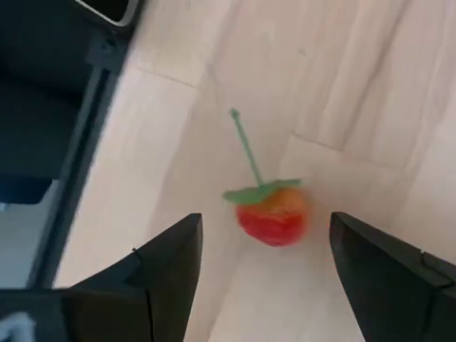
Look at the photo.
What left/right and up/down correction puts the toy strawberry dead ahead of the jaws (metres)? 0.002 meters to the right / 0.005 meters up
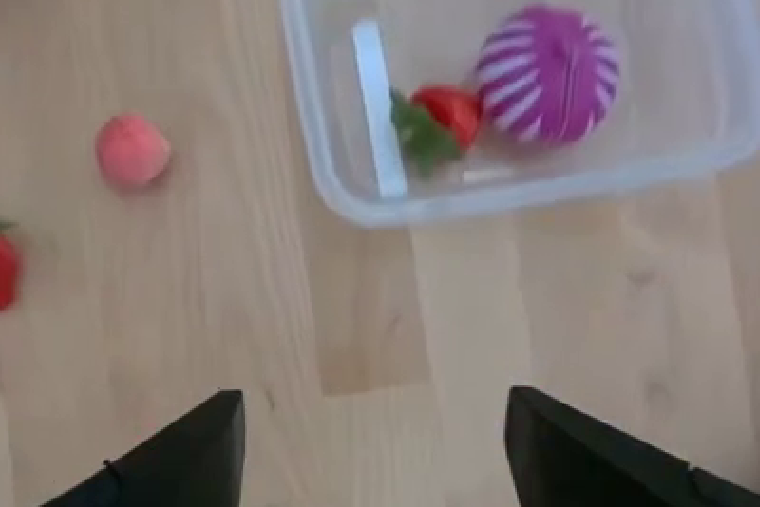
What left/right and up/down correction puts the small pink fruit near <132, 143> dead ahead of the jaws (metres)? 0.085 meters to the left / 0.031 meters up
